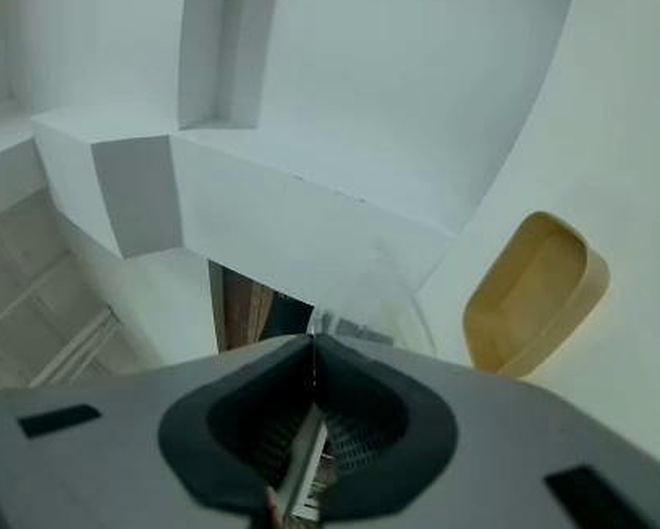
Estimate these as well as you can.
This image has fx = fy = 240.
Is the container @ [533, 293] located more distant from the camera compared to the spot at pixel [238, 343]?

no

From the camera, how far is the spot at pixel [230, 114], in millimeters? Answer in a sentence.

The distance from the camera to the spot at pixel [230, 114] is 587 mm.

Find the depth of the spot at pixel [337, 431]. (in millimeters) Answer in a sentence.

From the viewpoint of this photo, the spot at pixel [337, 431] is 101 mm away.

